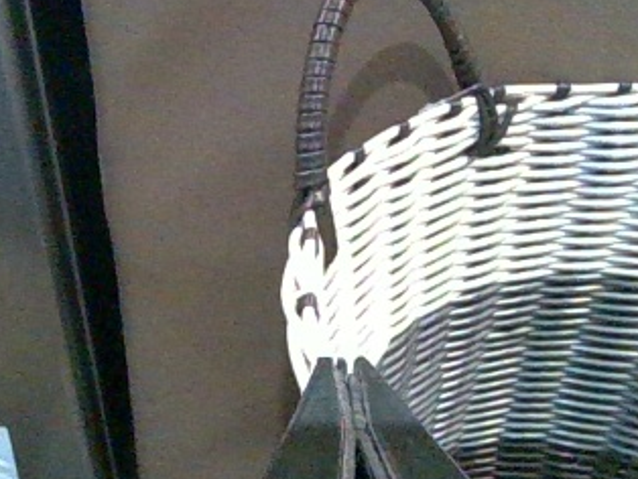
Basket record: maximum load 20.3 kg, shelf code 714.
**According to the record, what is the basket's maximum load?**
The basket's maximum load is 20.3 kg.

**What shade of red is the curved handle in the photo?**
It isn't red; it's dark brown or black.

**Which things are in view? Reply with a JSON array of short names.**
["woven basket", "curved handle", "brown surface", "gripper tip"]

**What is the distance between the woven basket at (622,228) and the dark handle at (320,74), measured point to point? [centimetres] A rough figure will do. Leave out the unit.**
25

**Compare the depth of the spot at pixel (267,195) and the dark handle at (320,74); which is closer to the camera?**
dark handle at (320,74)

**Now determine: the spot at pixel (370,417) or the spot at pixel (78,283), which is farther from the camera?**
spot at pixel (78,283)

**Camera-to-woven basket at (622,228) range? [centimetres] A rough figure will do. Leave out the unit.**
47

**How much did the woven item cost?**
The photo can't tell us what it cost.

